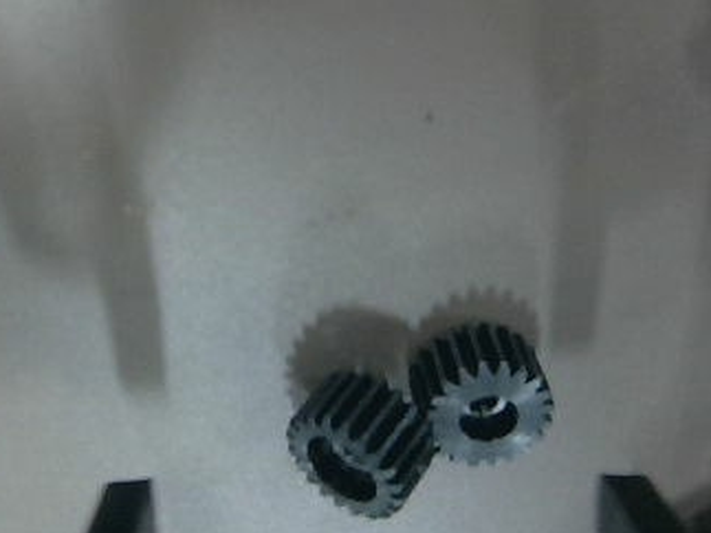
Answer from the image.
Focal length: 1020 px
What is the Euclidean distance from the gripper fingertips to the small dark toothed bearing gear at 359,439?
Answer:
14 mm
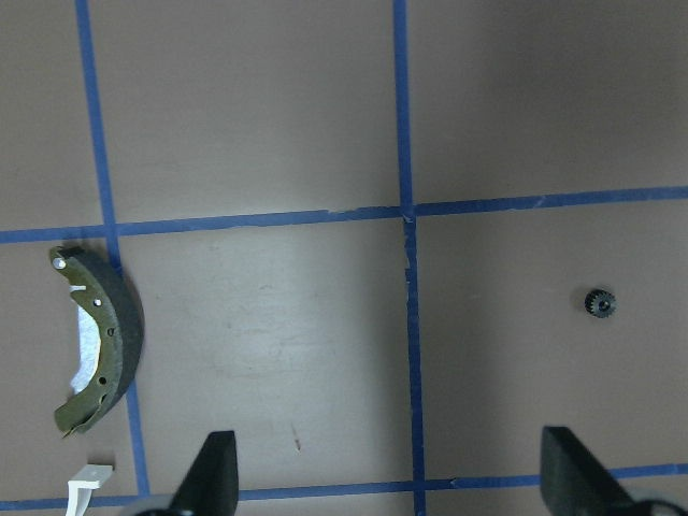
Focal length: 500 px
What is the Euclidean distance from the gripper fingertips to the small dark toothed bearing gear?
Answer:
309 mm
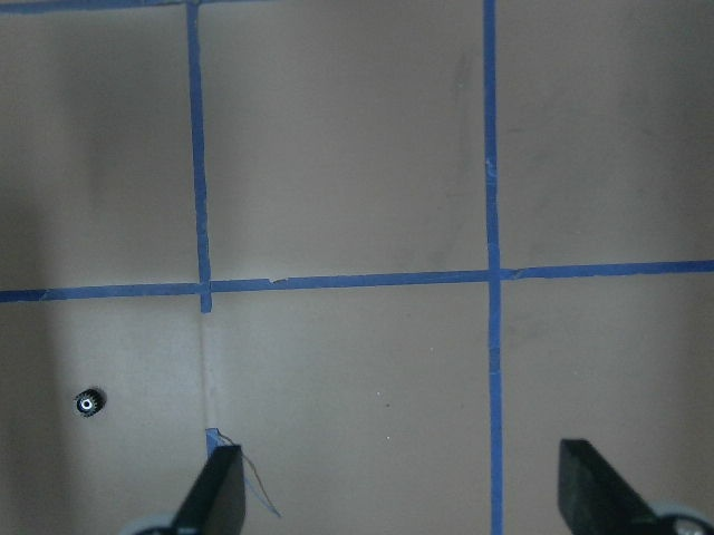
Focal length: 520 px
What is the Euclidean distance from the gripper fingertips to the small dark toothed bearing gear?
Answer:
377 mm
